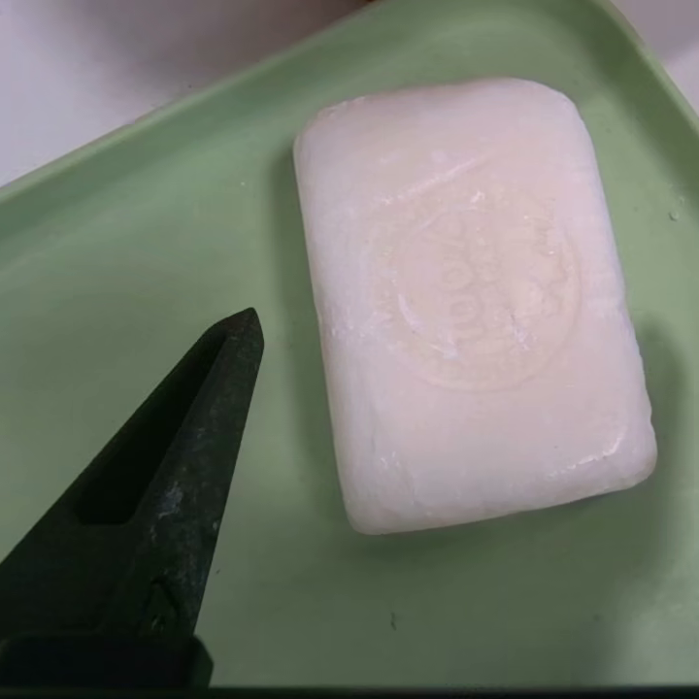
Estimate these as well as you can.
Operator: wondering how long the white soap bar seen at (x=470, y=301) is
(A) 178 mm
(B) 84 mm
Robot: (B) 84 mm
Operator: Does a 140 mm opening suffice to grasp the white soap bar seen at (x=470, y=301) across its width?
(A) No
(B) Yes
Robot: (B) Yes
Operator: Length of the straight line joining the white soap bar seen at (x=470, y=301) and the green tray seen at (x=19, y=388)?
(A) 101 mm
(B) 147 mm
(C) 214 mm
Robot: (A) 101 mm
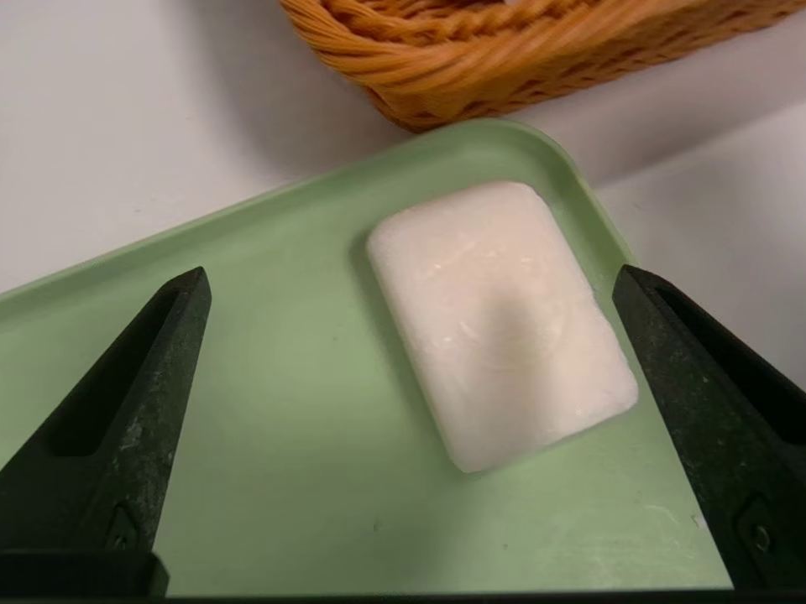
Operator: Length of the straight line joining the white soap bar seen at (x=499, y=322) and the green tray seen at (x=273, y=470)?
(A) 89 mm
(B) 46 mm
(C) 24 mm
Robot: (A) 89 mm
